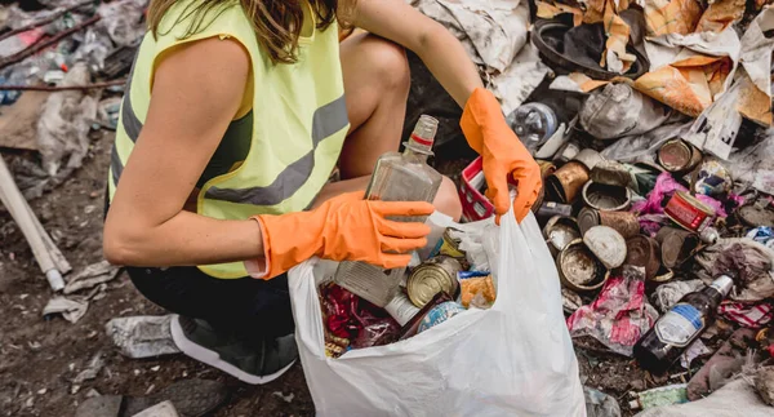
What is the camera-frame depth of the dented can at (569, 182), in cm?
229.1
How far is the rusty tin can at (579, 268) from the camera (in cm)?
205.3
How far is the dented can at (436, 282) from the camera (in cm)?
162.0
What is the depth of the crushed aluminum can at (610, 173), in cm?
229.9
